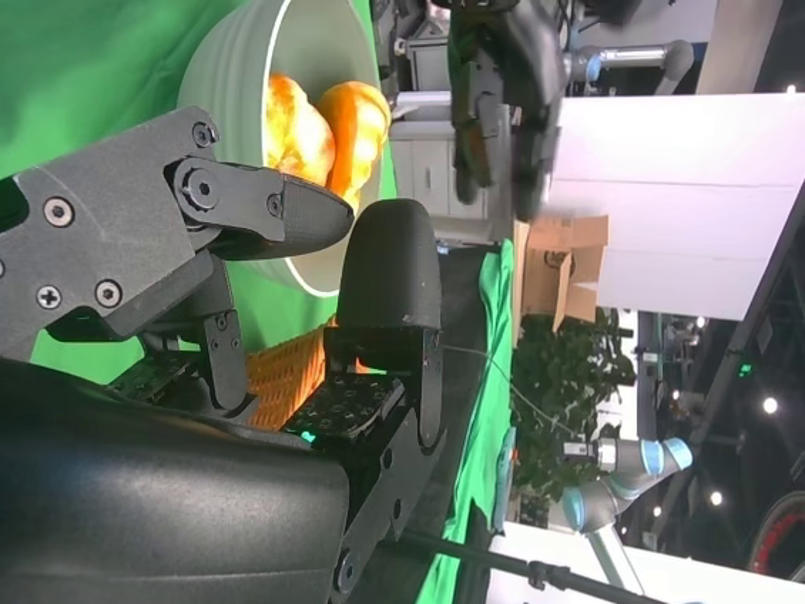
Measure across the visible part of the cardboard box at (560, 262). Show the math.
Physical size ≈ 47.2 cm
Opposite edges: (560, 218), (560, 324)
Size in pixels = 324 - 218 = 106 px
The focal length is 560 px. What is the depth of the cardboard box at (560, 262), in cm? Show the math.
Depth = focal length × physical size / size in pixels = 560 × 47.2 / 106 = 249.4 cm
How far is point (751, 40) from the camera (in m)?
4.735
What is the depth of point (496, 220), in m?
2.366
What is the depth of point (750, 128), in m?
2.109
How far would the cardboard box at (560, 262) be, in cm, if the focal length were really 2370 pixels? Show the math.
Depth = focal length × physical size / size in pixels = 2370 × 47.2 / 106 = 1055.3 cm
